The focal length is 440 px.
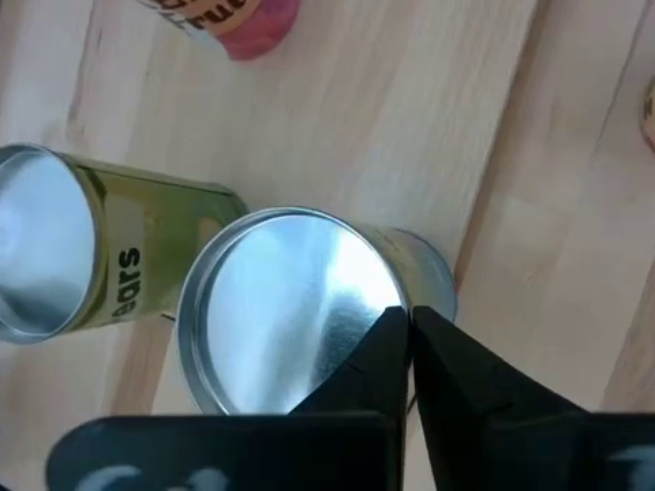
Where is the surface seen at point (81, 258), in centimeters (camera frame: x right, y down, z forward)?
(-8.3, 0.4, 15.6)

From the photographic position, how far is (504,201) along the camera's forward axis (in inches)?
9.28

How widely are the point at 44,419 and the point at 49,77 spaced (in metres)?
0.26

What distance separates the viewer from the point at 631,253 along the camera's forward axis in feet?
0.70

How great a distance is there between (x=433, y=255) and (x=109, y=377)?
0.26 metres

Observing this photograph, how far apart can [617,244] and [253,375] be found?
0.643ft

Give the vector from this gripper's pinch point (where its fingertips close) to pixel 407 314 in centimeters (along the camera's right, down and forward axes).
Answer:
(-0.2, -0.4, -0.8)

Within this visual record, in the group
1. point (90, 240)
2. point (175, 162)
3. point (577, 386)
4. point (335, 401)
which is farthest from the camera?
point (175, 162)

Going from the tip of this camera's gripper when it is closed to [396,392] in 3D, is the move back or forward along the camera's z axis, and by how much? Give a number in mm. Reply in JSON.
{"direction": "back", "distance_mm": 45}

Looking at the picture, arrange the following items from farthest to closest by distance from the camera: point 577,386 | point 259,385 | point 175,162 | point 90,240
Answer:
point 175,162
point 577,386
point 90,240
point 259,385

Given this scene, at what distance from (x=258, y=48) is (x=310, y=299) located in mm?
163

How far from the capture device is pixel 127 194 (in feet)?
0.55

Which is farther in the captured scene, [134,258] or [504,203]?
[504,203]

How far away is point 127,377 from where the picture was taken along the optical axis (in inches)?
12.98

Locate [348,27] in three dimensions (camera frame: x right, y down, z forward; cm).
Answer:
(1.1, -10.9, 22.1)

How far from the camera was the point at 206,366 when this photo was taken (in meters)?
0.13

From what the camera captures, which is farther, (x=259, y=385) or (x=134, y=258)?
(x=134, y=258)

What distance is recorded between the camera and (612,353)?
0.709ft

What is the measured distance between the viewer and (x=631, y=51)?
0.697 feet

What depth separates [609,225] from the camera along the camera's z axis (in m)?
0.22

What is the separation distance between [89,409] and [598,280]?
0.36 metres

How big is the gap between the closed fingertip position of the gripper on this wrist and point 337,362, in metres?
0.02

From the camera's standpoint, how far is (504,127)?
0.23 m

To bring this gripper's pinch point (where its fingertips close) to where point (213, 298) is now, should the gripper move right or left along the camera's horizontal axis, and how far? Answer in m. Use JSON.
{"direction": "left", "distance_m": 0.053}

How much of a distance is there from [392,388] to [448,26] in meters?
0.19

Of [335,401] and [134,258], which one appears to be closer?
[335,401]

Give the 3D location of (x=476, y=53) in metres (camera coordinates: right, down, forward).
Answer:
(0.069, -0.089, 0.199)
